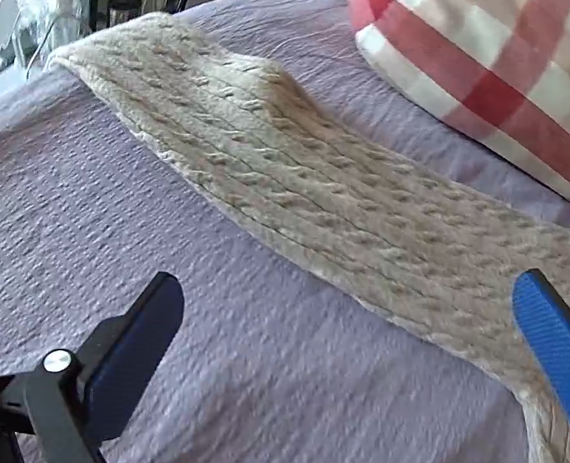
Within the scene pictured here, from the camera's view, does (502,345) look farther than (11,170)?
Yes

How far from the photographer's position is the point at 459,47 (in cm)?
22.5

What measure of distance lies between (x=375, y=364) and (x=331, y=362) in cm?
2.2

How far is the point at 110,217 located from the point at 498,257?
22.3 cm

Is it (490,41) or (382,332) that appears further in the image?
(490,41)

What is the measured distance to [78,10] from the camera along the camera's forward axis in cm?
45.1

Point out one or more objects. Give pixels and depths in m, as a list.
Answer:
- red-and-white checked pillow (539, 80): 0.214 m
- purple bedspread (27, 209): 0.165 m

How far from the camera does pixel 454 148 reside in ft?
0.884

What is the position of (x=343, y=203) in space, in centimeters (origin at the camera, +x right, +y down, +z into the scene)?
(3.1, -1.5, 21.2)

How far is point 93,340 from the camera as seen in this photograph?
8.4 cm

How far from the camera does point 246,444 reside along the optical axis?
14.4 centimetres

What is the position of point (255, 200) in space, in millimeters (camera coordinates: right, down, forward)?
(-15, -16, 201)

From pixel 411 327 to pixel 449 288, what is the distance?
0.109 feet

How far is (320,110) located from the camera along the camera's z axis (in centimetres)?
24.0

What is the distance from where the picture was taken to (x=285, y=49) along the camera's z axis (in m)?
0.272

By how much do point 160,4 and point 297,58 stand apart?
0.390 m

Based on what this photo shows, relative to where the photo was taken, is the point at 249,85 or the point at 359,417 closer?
the point at 359,417

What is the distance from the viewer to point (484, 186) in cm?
26.2
